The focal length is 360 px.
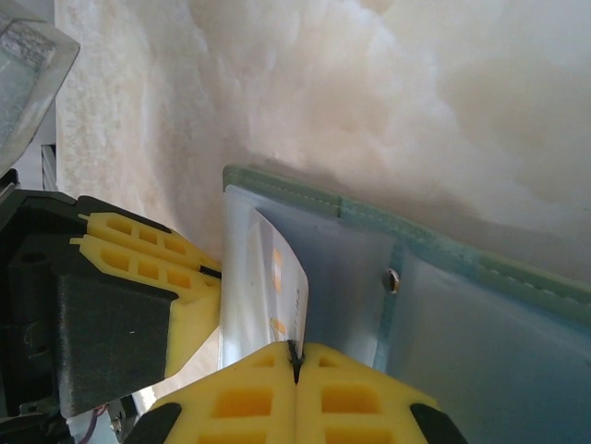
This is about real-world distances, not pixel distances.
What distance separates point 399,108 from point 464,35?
20 mm

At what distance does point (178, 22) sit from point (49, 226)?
0.106 meters

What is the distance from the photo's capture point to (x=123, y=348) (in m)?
0.120

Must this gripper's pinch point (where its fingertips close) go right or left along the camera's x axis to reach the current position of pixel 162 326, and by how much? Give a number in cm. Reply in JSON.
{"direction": "left", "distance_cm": 4.5}

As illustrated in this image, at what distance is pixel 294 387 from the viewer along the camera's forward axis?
69 mm

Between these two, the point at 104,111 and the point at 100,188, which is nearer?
the point at 104,111

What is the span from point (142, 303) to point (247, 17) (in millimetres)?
105

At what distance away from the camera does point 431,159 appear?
3.31 inches

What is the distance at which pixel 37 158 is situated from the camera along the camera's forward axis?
0.533m

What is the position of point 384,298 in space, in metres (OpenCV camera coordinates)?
(0.024, 0.019, 0.097)

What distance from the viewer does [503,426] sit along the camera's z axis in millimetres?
78

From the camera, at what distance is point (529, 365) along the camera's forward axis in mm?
73

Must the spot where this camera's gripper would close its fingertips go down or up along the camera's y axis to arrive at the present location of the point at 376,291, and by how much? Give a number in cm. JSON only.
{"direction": "up", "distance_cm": 1.7}

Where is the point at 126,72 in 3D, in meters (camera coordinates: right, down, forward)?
(-0.106, -0.096, 0.226)

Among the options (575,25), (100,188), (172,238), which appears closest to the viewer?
(575,25)

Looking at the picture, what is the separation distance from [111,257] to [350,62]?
100 mm

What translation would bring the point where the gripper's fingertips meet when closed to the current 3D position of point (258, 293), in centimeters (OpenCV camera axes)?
(-1.4, -1.1, 3.7)

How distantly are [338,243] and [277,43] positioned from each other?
0.224 feet

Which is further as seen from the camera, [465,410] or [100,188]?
[100,188]

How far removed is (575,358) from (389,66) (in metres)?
0.074

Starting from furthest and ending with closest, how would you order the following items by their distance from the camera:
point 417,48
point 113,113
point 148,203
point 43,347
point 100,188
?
point 100,188 → point 113,113 → point 148,203 → point 43,347 → point 417,48

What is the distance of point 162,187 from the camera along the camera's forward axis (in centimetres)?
20.6

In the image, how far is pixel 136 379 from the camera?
4.98 inches

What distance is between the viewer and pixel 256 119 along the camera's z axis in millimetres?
132

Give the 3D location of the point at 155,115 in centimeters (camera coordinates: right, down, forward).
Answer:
(-7.7, -6.1, 19.9)

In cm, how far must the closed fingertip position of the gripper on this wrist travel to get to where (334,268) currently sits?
3.0

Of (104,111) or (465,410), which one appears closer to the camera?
(465,410)
